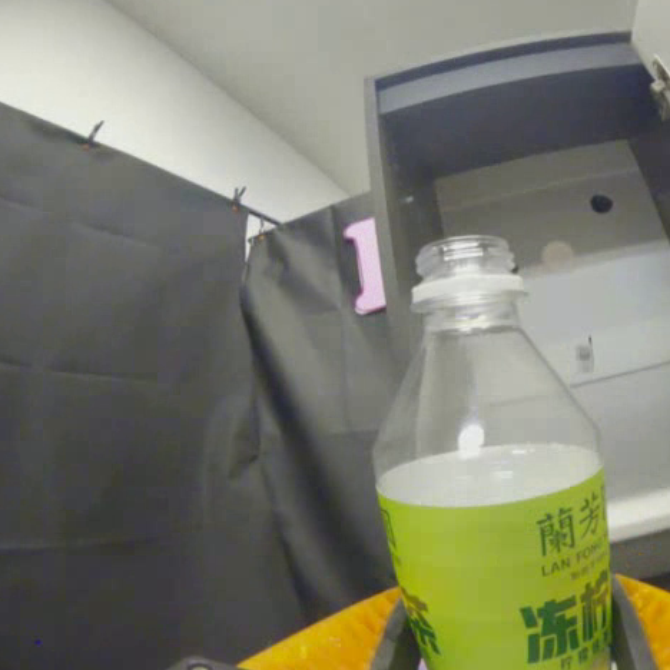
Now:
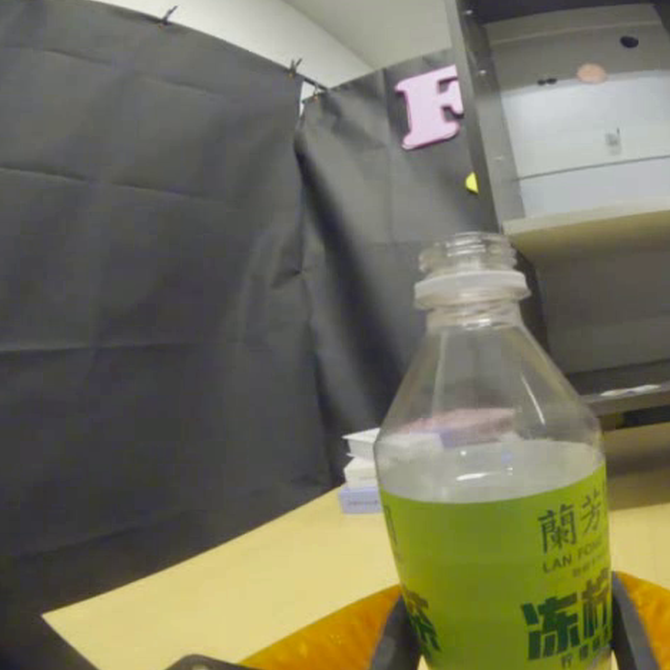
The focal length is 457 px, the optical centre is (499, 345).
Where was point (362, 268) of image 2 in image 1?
[321, 452]
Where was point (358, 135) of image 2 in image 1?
[307, 292]
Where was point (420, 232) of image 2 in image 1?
[378, 414]
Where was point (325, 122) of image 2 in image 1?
[272, 272]
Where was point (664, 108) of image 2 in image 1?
[642, 300]
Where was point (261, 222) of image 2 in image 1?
[211, 399]
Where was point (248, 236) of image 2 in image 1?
[198, 417]
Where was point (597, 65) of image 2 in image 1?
[565, 243]
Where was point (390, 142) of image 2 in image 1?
[341, 304]
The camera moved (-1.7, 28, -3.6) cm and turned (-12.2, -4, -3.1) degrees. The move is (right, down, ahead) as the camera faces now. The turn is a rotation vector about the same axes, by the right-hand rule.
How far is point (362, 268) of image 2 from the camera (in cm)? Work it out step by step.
In image 1: (321, 452)
Lens distortion: too large to triangulate
Depth ≈ 115.4 cm
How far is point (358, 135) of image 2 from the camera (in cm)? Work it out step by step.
In image 1: (307, 292)
Lens distortion: too large to triangulate
Depth ≈ 125.0 cm
